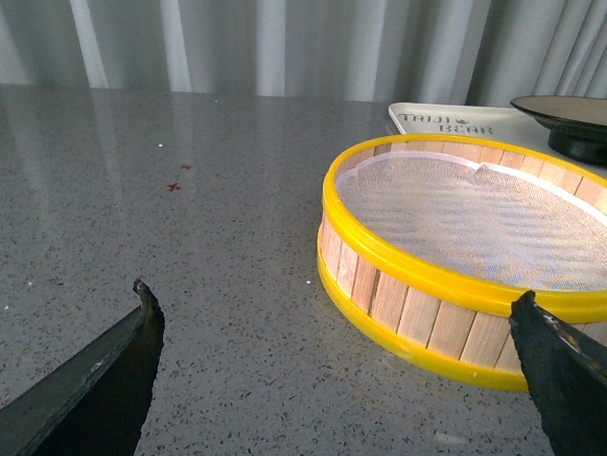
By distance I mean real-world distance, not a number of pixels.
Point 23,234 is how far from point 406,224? Roughly 30.2 centimetres in a straight line.
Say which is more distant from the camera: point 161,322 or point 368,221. It's point 368,221.
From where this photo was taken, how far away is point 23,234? It's 32.7 centimetres away.
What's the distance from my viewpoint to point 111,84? 68.3 centimetres.
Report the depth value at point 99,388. Depth: 7.1 centimetres.
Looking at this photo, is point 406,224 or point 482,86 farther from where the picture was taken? point 482,86
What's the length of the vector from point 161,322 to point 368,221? Roughly 23.1 centimetres.
